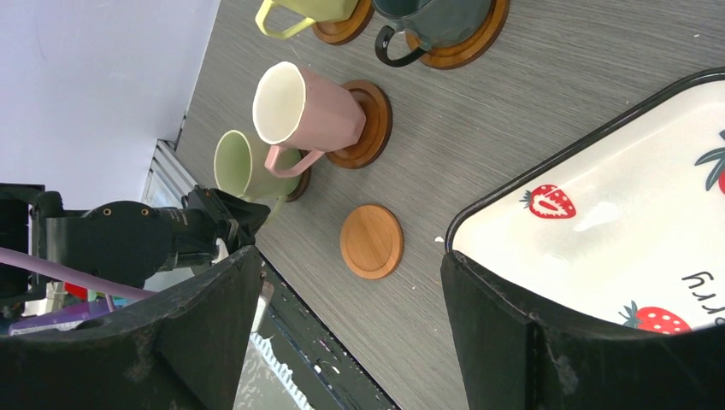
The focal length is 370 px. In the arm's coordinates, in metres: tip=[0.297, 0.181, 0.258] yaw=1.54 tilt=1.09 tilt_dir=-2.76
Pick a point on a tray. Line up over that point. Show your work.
Tray: at (598, 231)
Spot straight below the gripper: (513, 243)
Error right in the image ~ 0.068 m
Error up in the image ~ 0.010 m
Image right, in the arm's axes = (cos(yaw), sin(yaw)) = (cos(1.54), sin(1.54)) = (0.031, 1.000)
Image up, in the arm's axes = (-sin(yaw), cos(yaw)) = (-1.000, 0.031)
Move = error right * image right + error up * image up = 0.068 * (0.031, 1.000) + 0.010 * (-1.000, 0.031) = (-0.008, 0.068) m
New position = tip + move = (0.297, 0.181) + (-0.008, 0.068) = (0.289, 0.249) m
Length of the move = sqrt((-0.008)**2 + 0.068**2) = 0.068 m
Already lined up (within 0.02 m)? 0.068 >= 0.02, so no
